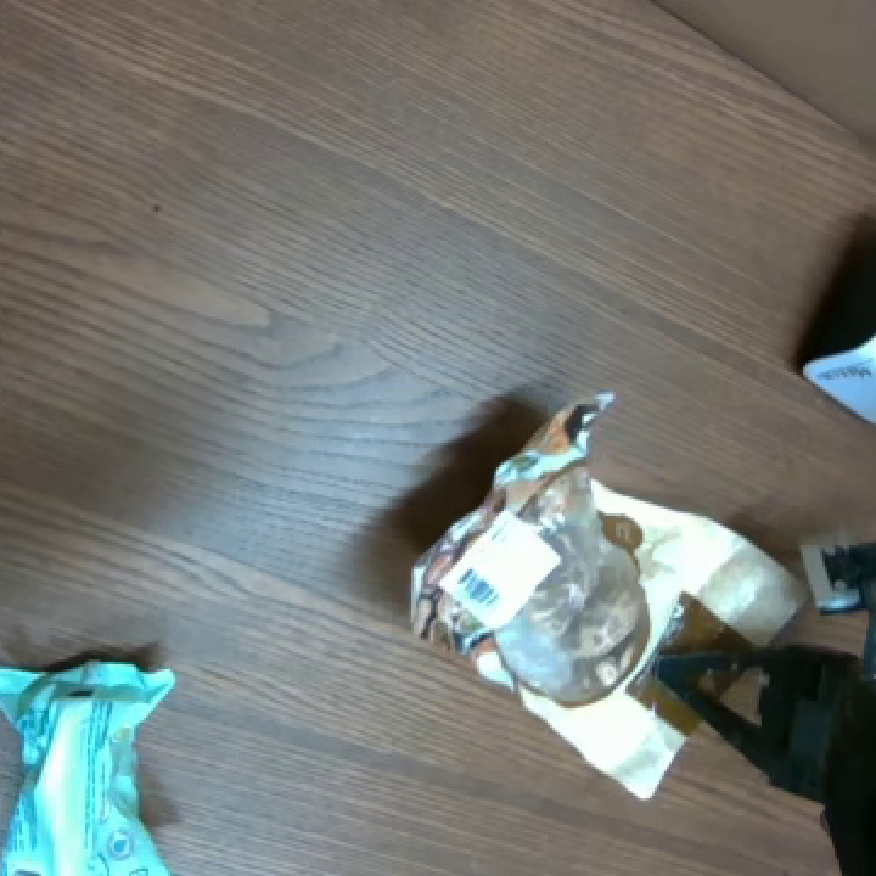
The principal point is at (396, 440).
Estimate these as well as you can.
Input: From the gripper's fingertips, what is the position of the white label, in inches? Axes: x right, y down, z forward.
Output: (2.0, 0.8, 10.1)
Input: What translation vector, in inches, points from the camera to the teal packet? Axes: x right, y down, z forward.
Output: (-5.5, 4.6, 13.4)
